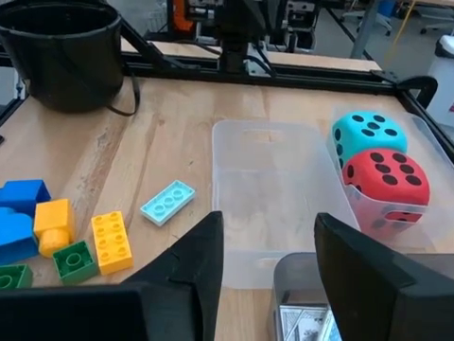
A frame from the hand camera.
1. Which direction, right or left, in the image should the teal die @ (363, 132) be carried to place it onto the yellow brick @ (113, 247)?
left
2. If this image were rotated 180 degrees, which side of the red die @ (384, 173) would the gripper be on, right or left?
right
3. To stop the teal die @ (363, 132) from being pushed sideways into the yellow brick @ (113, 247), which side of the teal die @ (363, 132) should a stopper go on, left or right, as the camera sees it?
left
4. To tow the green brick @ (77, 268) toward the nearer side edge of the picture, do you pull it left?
yes
